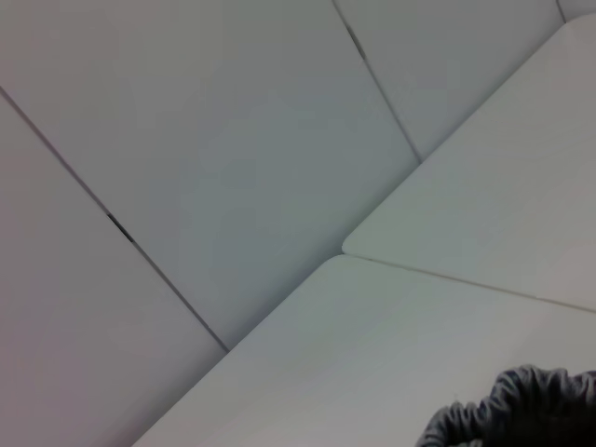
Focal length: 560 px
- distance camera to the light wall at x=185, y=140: 65.7 cm
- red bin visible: nope
